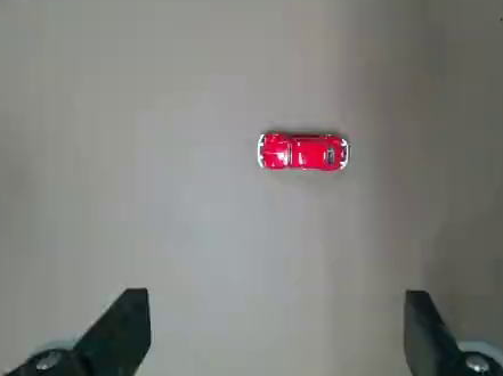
How far the fingers are from the red toy car seen at (282, 150)? (Unit: centimetres)
40.9 cm
